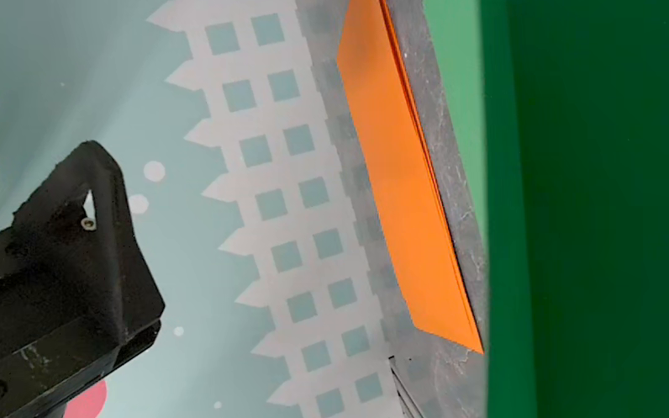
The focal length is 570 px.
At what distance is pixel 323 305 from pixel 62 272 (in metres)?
0.46

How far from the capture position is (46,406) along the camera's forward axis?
0.25 metres

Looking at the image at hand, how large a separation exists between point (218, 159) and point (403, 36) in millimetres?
457

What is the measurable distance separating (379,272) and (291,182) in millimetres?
172

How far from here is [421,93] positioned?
0.27 metres

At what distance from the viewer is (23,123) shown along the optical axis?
679 millimetres

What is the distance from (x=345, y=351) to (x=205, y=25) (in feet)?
1.27

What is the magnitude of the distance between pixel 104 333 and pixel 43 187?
0.197 feet

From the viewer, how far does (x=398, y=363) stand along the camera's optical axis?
0.65m

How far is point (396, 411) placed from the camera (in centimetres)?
72.6

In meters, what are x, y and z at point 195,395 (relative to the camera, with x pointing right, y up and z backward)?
(-0.152, -0.204, -0.704)

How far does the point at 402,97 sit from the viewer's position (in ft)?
0.95

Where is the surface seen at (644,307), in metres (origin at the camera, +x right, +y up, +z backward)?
(0.074, -0.022, -0.122)

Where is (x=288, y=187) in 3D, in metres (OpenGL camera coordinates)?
(-0.046, 0.023, -0.705)

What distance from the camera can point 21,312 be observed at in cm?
26.0

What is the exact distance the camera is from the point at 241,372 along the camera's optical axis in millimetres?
708

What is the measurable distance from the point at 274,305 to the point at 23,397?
47.1 centimetres

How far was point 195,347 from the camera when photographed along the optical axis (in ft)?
2.31
